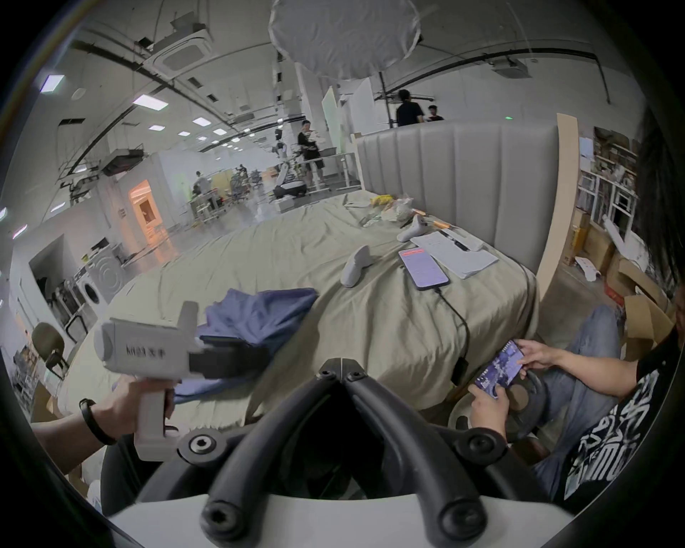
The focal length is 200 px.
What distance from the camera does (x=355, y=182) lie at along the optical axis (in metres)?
4.078

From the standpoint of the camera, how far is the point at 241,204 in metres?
5.389

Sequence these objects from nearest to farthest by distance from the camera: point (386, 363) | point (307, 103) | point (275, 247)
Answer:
point (386, 363)
point (275, 247)
point (307, 103)

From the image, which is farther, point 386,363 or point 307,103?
point 307,103

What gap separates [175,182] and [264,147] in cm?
337.4

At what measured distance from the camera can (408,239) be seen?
591mm

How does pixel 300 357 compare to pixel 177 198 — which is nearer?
pixel 300 357

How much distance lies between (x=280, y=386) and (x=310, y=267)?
0.345 meters

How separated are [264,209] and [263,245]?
369.0 centimetres

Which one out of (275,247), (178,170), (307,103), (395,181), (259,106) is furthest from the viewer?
(259,106)

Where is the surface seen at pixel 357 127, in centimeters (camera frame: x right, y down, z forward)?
(25.2, -254.8, 293.5)

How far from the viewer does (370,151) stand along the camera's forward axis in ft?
3.111

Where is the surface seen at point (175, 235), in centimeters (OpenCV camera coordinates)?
(-512.2, -117.6, 474.0)

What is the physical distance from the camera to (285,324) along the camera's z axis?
0.363 metres

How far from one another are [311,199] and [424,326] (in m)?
3.635

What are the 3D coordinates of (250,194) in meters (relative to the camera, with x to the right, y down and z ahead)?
(-3.077, -2.653, 5.986)

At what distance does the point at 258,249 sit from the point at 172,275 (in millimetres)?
518

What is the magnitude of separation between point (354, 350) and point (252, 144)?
7905 mm

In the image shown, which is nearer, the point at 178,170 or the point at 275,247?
the point at 275,247

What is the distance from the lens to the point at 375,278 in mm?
460

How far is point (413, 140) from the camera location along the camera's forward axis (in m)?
0.617

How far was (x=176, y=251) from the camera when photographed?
3.281 metres

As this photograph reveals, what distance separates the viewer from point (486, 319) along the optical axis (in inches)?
12.16
